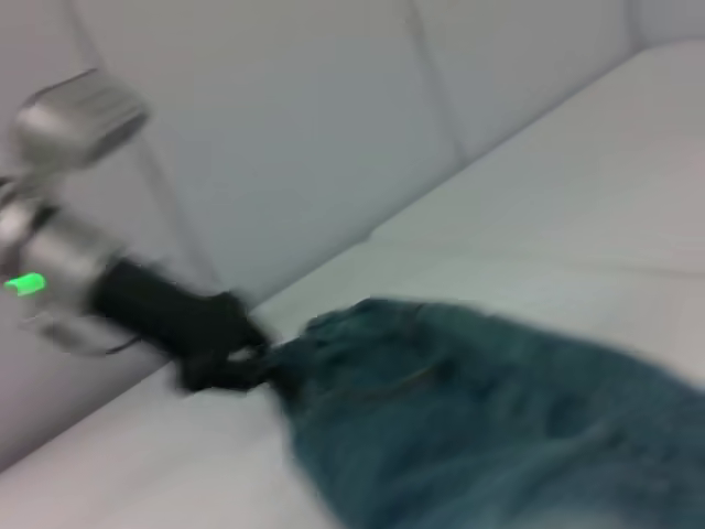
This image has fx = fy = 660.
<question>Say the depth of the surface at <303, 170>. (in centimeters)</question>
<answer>84.7 centimeters</answer>
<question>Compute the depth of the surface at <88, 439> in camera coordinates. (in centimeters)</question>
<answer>69.8 centimeters</answer>
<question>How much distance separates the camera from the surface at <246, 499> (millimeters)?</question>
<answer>471 millimeters</answer>
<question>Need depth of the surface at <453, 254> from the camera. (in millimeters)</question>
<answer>709 millimeters</answer>
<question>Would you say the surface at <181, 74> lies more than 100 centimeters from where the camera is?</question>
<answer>No</answer>
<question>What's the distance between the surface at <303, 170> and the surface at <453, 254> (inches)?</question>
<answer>9.7 inches</answer>
